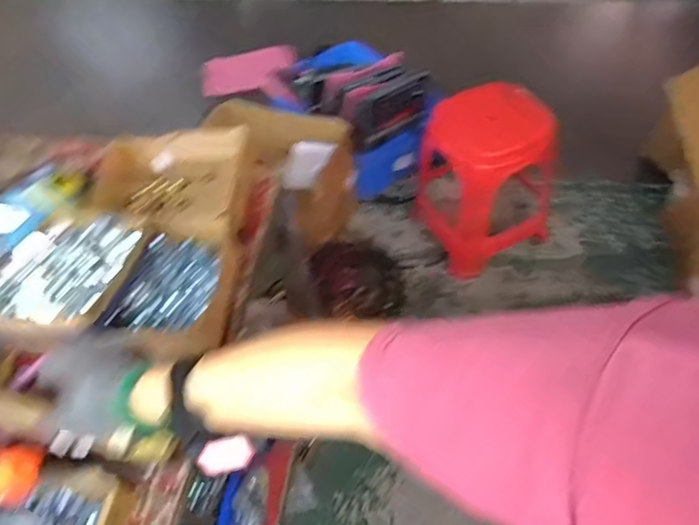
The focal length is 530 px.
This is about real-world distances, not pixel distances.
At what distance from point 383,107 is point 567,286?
2.547 ft

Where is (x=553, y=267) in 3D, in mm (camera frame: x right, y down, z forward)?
(624, 14, 1584)

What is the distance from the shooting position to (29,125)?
2262mm

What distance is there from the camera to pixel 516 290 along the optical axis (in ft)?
5.115

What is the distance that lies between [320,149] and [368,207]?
0.300 m

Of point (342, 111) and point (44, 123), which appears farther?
point (44, 123)

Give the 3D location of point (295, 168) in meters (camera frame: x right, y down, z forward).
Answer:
(-0.161, -0.284, 1.602)

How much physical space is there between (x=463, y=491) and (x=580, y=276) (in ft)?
4.844

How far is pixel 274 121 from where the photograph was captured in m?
1.632

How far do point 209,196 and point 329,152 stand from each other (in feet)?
2.595

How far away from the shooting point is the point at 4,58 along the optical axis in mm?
2135

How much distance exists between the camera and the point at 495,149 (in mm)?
1481

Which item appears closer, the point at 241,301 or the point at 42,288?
the point at 42,288

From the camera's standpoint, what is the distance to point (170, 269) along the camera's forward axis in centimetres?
70.2

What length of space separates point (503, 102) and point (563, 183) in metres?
0.478

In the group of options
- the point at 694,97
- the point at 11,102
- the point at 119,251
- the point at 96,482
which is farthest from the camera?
the point at 11,102

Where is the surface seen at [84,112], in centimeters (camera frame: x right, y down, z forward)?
(-113.8, -64.6, 234.2)

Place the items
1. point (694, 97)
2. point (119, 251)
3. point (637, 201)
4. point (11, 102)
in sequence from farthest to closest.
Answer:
point (11, 102)
point (637, 201)
point (694, 97)
point (119, 251)

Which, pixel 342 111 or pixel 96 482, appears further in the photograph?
pixel 342 111

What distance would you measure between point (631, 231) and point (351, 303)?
0.952 metres

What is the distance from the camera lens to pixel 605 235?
5.592ft

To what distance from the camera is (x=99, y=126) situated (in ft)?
7.813

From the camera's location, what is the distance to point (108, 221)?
68.4 cm
